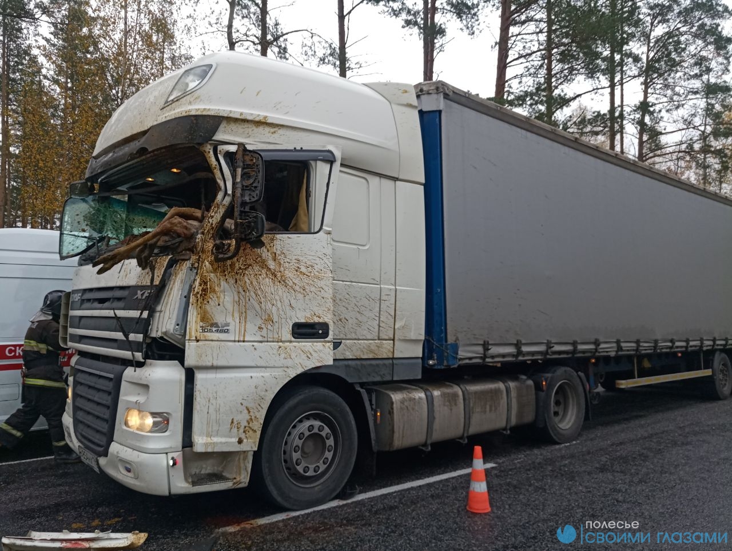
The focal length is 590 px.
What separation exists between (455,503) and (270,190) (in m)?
2.95

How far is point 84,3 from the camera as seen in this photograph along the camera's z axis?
18438 mm

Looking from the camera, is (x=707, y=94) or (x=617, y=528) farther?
(x=707, y=94)

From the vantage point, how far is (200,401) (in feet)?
12.9

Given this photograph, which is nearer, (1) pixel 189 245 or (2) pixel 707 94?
(1) pixel 189 245

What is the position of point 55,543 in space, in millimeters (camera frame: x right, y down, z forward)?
(-1817, 1570, 3467)

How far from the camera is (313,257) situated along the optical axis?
451cm

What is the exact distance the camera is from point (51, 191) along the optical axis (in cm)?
1775

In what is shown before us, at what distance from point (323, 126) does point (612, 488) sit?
4.07 m

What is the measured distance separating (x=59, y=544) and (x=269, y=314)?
190 centimetres

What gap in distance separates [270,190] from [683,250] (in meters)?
8.04

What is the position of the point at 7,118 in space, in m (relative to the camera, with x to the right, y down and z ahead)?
(-14.04, -6.14, 23.20)

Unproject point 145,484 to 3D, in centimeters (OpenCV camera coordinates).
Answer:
(-144, 136, 387)

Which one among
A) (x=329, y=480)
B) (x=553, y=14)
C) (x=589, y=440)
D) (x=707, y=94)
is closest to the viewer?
(x=329, y=480)

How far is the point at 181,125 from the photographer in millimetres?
4270

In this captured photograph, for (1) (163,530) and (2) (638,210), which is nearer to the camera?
(1) (163,530)

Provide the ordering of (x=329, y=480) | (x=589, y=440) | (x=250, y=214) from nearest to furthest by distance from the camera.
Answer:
(x=250, y=214) < (x=329, y=480) < (x=589, y=440)

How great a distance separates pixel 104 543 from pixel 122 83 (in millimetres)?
16894

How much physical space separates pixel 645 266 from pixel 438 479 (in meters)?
5.20

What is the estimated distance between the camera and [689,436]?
7754 mm

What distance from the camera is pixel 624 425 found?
8523 mm

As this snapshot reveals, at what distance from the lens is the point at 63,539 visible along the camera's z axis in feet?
11.6

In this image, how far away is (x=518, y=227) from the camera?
665 cm
